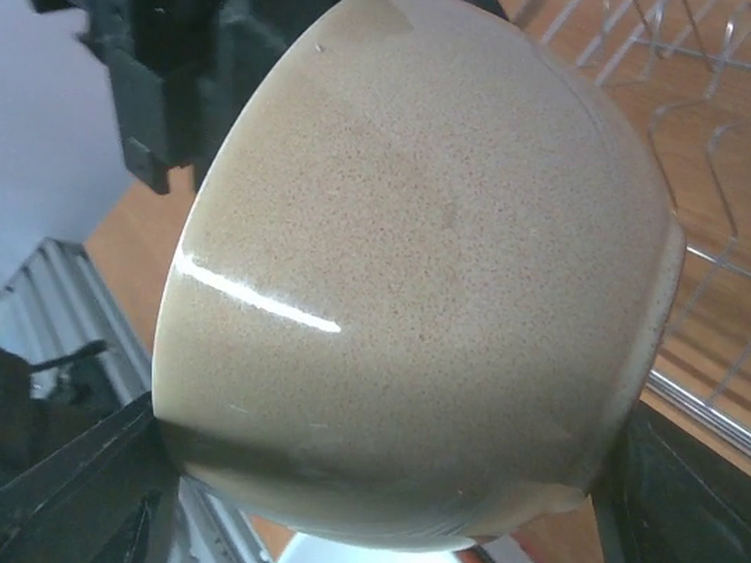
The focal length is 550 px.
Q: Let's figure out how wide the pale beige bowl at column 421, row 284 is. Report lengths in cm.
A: 6.6 centimetres.
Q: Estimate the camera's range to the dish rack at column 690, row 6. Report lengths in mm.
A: 367 millimetres.
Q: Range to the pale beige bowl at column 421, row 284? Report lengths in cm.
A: 7.0 centimetres.
